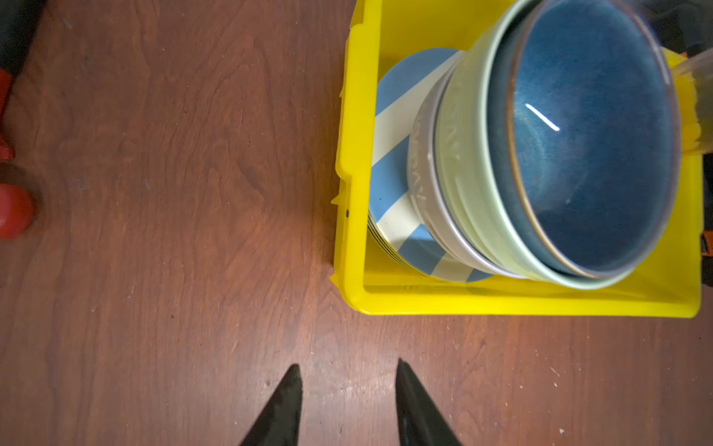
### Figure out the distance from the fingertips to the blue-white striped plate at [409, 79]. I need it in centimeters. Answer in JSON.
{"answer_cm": 22.1}

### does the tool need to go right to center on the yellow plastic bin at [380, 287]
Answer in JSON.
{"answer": true}

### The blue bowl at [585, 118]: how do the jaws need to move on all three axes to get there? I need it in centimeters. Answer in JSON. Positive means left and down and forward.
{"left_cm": -16.1, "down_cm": -7.6, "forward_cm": 11.9}

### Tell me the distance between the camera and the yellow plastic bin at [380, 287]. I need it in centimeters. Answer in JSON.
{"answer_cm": 16.5}

